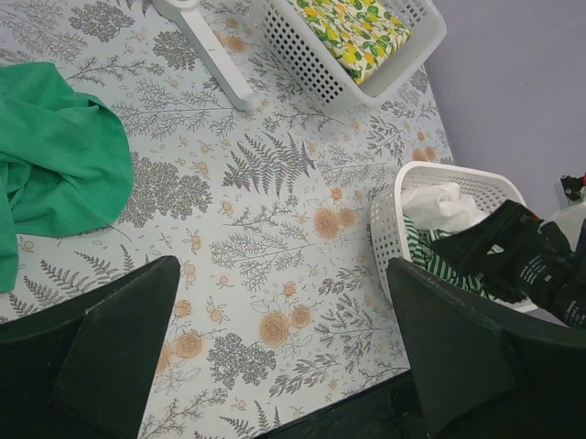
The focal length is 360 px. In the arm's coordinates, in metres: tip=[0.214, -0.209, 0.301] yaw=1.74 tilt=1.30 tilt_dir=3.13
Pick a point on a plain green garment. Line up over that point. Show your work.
Plain green garment: pixel (65, 155)
Where the gripper would land: (142, 321)
Gap right in the picture ≈ -0.101 m
Gap up in the picture ≈ 0.147 m
Picture right, in the arm's axes = (cos(yaw), sin(yaw)) = (cos(1.74), sin(1.74)) = (-0.168, 0.986)
Picture up, in the arm's axes = (-sin(yaw), cos(yaw)) = (-0.986, -0.168)
Move = gap right · picture right + gap up · picture up = -0.101 · (-0.168, 0.986) + 0.147 · (-0.986, -0.168) = (-0.128, -0.124) m
New position = tip + move = (0.214, -0.209) + (-0.128, -0.124) = (0.086, -0.333) m
Distance to move = √((-0.128)² + (-0.124)²) = 0.178 m
Already lined up (within 0.02 m)? 0.178 ≥ 0.02, so no
